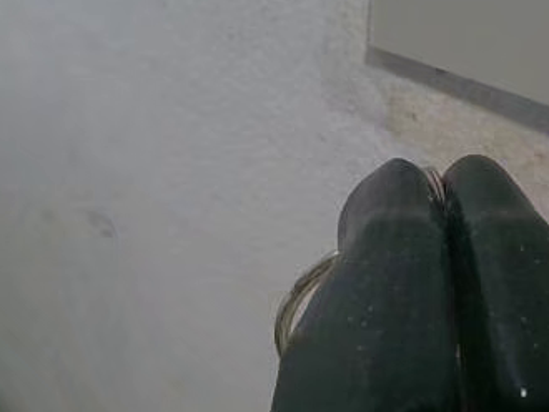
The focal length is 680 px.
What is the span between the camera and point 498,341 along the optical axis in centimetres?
6.1

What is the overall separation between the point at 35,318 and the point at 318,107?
1.447 ft

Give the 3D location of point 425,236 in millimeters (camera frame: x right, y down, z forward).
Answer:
(16, 3, 72)

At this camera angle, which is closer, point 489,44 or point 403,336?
point 403,336

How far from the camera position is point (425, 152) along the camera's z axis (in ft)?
0.664

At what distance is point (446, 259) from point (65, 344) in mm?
537

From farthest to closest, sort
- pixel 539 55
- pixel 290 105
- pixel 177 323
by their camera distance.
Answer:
pixel 177 323 → pixel 290 105 → pixel 539 55

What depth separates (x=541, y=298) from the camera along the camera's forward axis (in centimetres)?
6.4

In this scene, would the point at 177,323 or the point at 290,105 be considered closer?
the point at 290,105

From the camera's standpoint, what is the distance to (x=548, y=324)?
2.42 inches

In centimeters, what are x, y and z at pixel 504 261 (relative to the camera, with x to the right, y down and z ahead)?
(2.4, 0.6, 6.8)

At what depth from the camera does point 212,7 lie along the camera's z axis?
0.843 feet

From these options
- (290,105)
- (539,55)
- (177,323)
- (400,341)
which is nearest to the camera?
(400,341)

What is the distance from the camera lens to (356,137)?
22.4cm

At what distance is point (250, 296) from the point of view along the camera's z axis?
1.044 ft

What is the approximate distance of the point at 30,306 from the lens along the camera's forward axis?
60.1 centimetres

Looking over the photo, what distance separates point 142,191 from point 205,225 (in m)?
0.055

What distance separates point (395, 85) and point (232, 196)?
115 mm

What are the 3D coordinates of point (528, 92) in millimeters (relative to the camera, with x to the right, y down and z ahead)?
(65, -29, 165)

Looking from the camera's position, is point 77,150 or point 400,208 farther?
point 77,150

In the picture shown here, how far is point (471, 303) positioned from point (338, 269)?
0.015m

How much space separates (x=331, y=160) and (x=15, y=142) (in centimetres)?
30.8

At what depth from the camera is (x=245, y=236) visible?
0.301 m
